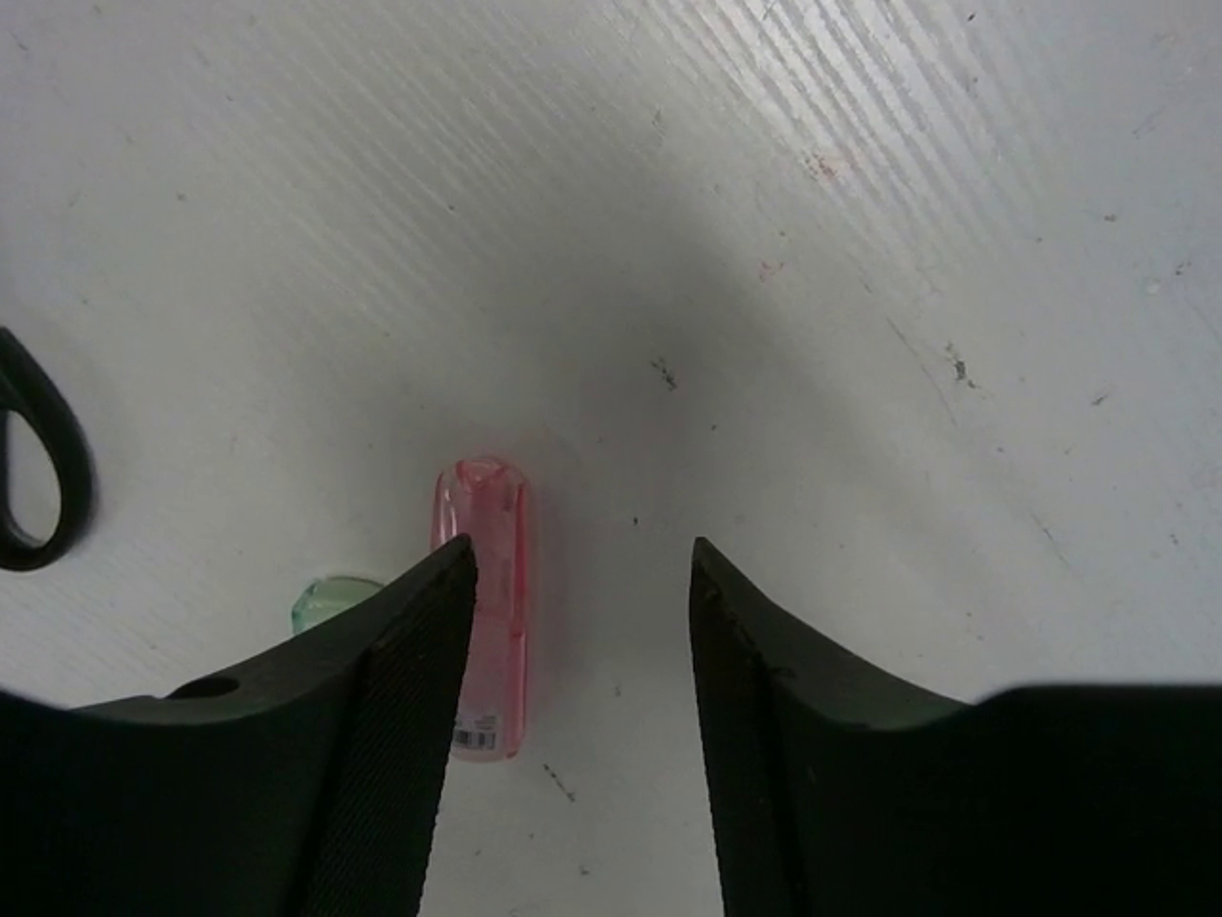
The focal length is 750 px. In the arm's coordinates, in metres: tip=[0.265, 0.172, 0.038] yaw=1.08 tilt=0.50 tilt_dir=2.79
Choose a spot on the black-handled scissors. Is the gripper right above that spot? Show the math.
Black-handled scissors: pixel (31, 396)
Spot straight below the gripper: (594, 492)
Gap right in the picture: about -0.132 m
Gap up in the picture: about 0.021 m
Picture right, in the arm's axes = (cos(yaw), sin(yaw)) = (cos(1.08), sin(1.08)) = (0.471, 0.882)
Picture up, in the arm's axes = (-sin(yaw), cos(yaw)) = (-0.882, 0.471)
Move = gap right * picture right + gap up * picture up = -0.132 * (0.471, 0.882) + 0.021 * (-0.882, 0.471) = (-0.081, -0.107) m
New position = tip + move = (0.265, 0.172) + (-0.081, -0.107) = (0.184, 0.065) m
Length of the move = sqrt((-0.081)^2 + (-0.107)^2) = 0.134 m
Lined up (within 0.02 m)? 0.134 >= 0.02, so no
